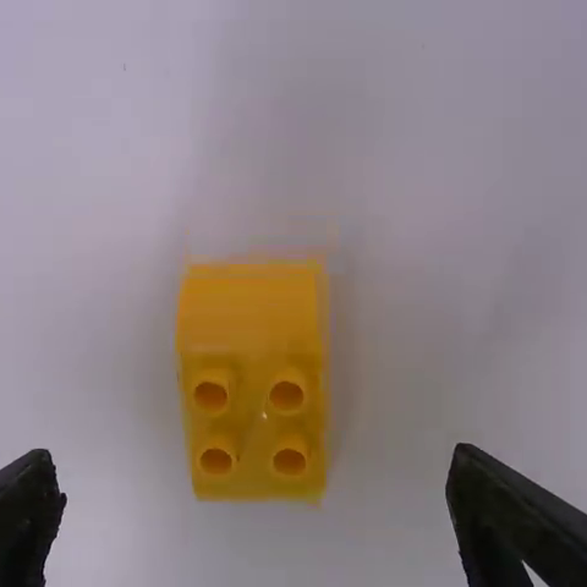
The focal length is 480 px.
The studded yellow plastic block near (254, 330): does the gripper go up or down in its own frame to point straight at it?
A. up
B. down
A
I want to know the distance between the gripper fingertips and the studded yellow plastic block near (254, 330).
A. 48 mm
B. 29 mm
B
